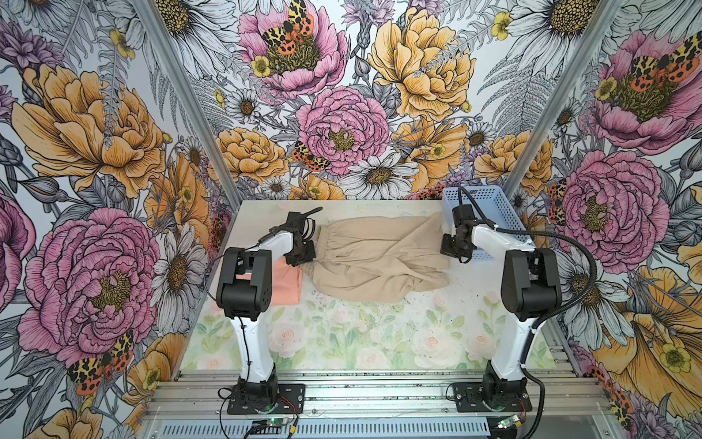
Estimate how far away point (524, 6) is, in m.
0.74
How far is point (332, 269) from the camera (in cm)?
97.5
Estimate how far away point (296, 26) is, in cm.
77.6
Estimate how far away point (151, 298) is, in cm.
75.9
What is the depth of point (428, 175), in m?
1.17
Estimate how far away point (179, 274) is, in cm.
88.1
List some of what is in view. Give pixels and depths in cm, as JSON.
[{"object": "white vented cable duct", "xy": [326, 429], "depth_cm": 71.8}, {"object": "aluminium rail frame", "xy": [176, 394], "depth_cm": 80.7}, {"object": "green circuit board", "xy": [276, 421], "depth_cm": 72.1}]
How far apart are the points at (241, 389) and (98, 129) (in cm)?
66.2
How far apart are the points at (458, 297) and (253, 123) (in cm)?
94.6
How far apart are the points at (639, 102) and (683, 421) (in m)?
0.71
